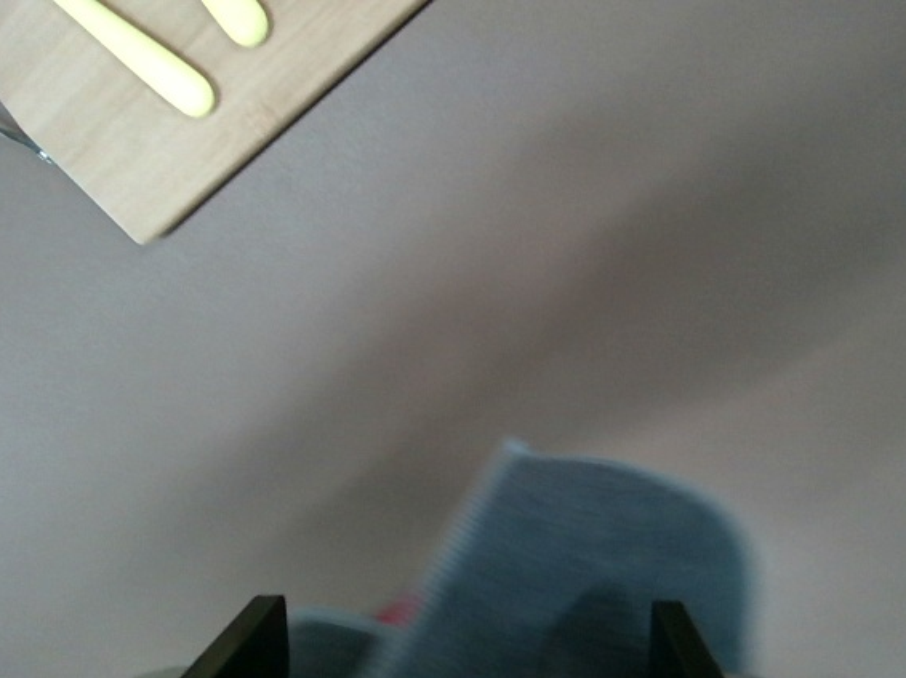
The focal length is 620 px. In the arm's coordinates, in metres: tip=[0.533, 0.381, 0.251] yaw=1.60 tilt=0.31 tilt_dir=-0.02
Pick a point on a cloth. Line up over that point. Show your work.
Cloth: pixel (516, 667)
Going straight down, the gripper lands at: (473, 611)
Error right in the image ≈ 0.012 m
Error up in the image ≈ -0.005 m
Image right, in the arm's axes = (cos(yaw), sin(yaw)) = (cos(1.60), sin(1.60)) = (-0.029, 1.000)
Image up, in the arm's axes = (-sin(yaw), cos(yaw)) = (-1.000, -0.029)
Move = error right * image right + error up * image up = 0.012 * (-0.029, 1.000) + (-0.005) * (-1.000, -0.029) = (0.005, 0.012) m
Goal = tip + move = (0.533, 0.381) + (0.005, 0.012) = (0.538, 0.393) m
Distance to move = sqrt(0.005^2 + 0.012^2) = 0.013 m
Lined up already (within 0.02 m)? 0.013 < 0.02, so yes
